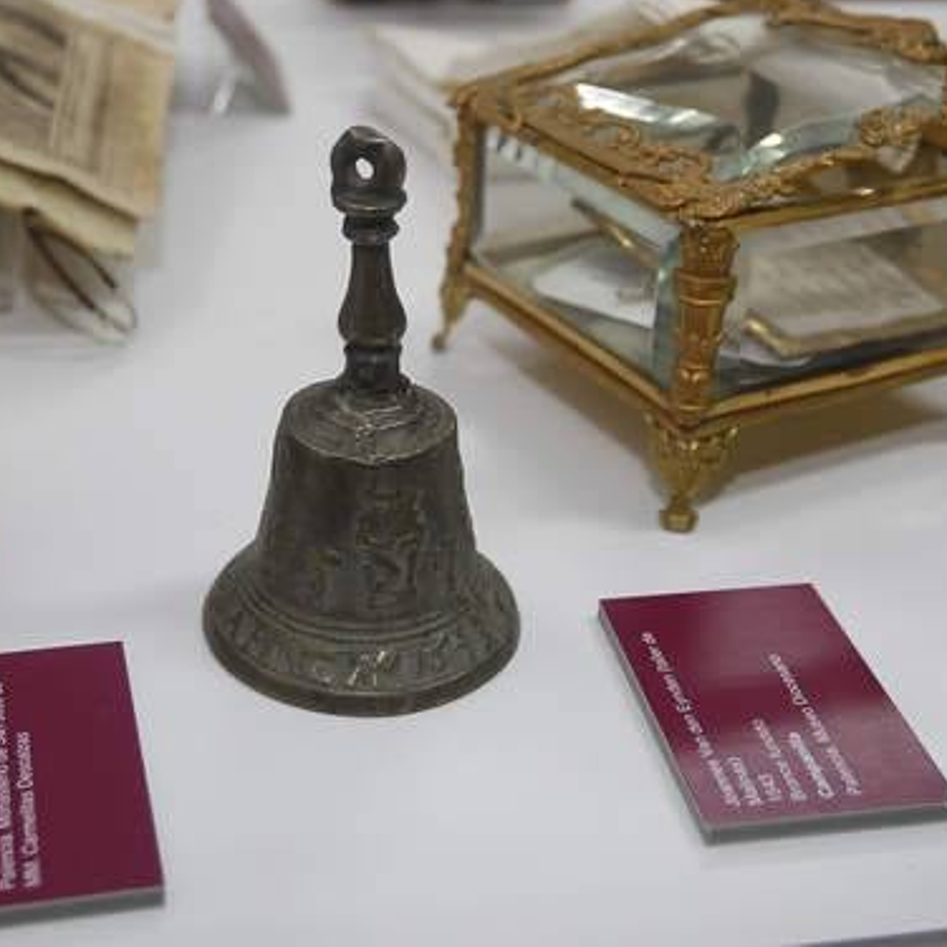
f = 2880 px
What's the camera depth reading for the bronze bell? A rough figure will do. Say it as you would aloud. sixty-six centimetres
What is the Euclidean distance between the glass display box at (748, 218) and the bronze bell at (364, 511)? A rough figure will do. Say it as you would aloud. thirteen centimetres
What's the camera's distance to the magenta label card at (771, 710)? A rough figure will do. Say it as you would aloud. sixty-six centimetres
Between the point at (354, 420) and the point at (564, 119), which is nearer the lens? the point at (354, 420)
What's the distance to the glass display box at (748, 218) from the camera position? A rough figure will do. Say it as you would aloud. seventy-two centimetres
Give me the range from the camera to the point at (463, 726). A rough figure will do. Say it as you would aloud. sixty-six centimetres
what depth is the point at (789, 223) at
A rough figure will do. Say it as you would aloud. seventy-three centimetres
